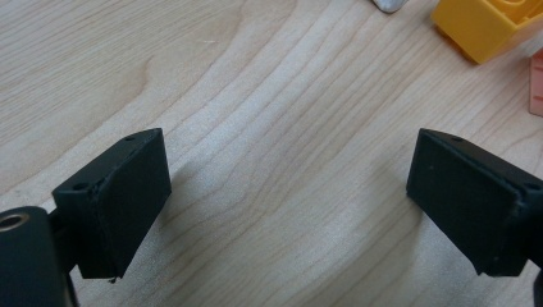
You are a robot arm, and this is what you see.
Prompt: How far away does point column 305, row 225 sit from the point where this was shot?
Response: 3.7 in

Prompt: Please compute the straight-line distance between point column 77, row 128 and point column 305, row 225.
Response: 3.7 in

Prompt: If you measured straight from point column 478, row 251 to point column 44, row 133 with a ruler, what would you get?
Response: 5.6 in

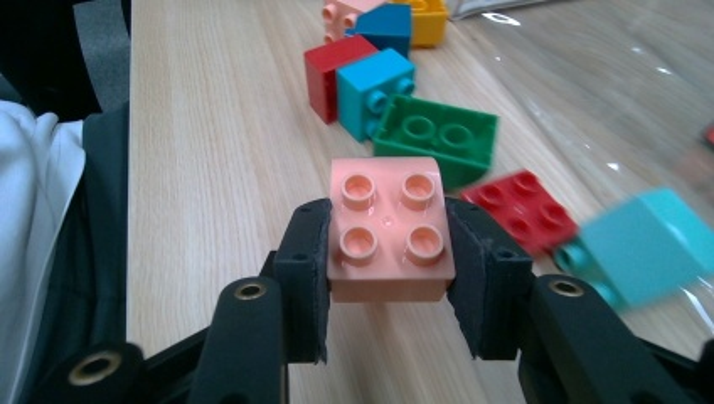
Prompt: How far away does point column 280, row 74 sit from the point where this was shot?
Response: 8.4 in

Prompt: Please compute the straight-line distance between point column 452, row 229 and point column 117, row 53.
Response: 57.5 in

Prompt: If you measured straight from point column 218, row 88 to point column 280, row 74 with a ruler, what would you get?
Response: 1.4 in

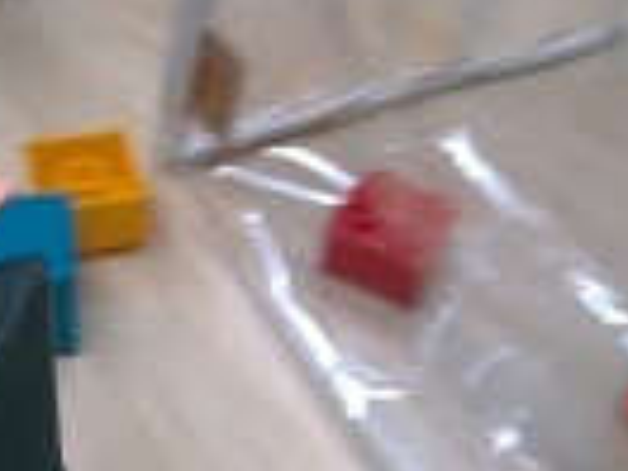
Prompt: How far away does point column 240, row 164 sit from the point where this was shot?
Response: 13.5 in

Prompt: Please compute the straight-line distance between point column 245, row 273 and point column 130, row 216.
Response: 1.5 in

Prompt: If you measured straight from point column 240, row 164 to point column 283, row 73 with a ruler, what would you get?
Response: 2.1 in

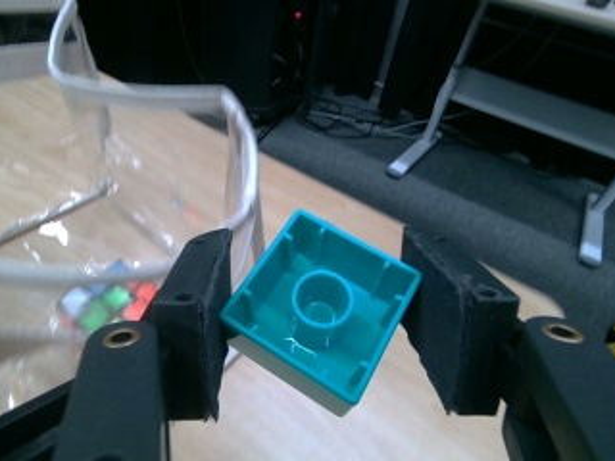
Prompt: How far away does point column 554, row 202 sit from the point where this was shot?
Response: 70.5 in

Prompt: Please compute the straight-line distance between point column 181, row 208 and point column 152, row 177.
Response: 2.6 in

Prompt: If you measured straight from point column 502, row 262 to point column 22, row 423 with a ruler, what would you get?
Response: 61.7 in

